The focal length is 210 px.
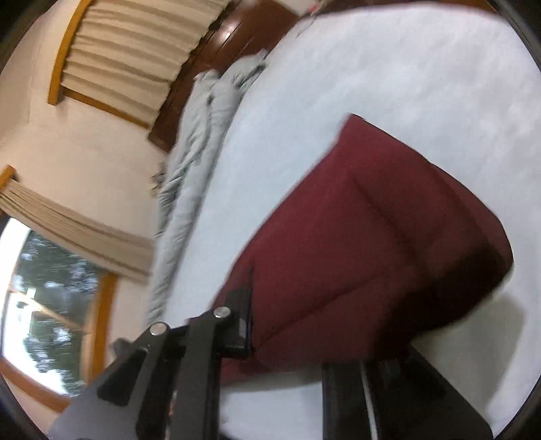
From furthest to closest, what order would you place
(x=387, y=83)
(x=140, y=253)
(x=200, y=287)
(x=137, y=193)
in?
(x=137, y=193) > (x=140, y=253) > (x=200, y=287) > (x=387, y=83)

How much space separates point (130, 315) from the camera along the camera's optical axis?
1230mm

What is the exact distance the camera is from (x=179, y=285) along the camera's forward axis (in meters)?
0.772

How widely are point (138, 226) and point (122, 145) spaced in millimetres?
921

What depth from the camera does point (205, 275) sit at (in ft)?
1.838

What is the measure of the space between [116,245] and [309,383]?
5.773 feet

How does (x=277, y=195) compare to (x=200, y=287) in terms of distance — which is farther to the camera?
(x=200, y=287)

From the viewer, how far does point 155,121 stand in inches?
62.83

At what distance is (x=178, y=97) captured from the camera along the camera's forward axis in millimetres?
1504

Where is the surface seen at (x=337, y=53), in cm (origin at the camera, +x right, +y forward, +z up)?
(16.7, 37.1, 42.5)

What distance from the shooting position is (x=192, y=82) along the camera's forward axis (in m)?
1.411

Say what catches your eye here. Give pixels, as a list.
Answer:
- bright daylit window (44, 304)

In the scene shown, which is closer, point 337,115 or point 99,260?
point 337,115

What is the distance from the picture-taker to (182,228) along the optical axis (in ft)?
3.082

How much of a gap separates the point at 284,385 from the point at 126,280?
1713mm

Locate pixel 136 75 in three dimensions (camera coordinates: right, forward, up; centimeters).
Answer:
(-126.1, 125.1, 137.9)

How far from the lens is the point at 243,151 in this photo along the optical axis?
2.314ft

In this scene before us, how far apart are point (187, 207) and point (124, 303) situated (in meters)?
1.076
